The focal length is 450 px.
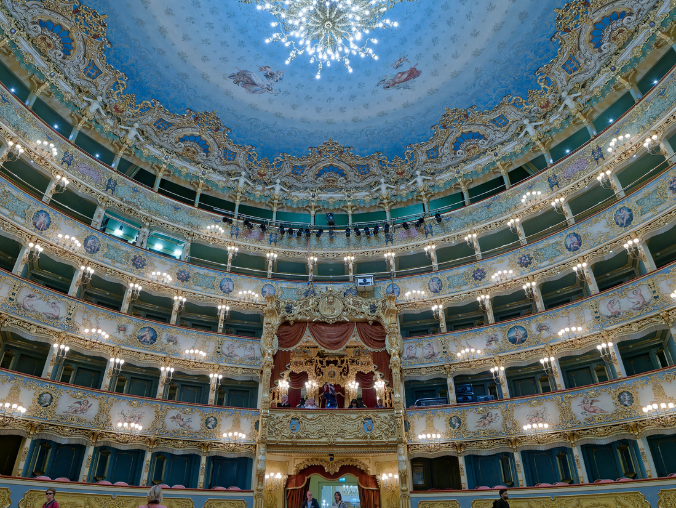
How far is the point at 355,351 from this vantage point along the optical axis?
23.7 m

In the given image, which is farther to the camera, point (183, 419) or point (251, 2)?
point (251, 2)

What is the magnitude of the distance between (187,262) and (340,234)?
9.71 m

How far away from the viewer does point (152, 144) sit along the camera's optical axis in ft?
86.3

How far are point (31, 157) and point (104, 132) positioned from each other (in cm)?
520

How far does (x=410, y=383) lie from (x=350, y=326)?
5315mm

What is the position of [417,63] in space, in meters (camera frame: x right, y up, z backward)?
(4.40, 10.62, -25.82)

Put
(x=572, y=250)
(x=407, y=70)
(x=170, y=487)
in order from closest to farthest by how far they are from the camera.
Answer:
(x=170, y=487)
(x=572, y=250)
(x=407, y=70)

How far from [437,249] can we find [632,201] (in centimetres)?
1048

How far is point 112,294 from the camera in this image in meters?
23.3

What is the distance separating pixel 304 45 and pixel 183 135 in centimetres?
870

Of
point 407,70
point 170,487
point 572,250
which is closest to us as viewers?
point 170,487

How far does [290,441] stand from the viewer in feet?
65.4

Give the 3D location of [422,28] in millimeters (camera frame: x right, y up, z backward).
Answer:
(4456, 12020, -24644)

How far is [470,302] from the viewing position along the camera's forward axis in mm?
24389

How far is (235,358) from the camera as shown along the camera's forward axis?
73.2 feet

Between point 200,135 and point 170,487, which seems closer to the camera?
point 170,487

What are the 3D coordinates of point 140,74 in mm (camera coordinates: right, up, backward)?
(-10597, 9595, -24221)

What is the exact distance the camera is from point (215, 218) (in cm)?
2675

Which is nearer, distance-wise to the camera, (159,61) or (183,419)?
(183,419)

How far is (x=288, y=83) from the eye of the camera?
2687cm

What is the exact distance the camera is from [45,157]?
803 inches

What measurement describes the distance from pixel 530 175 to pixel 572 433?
14399 millimetres
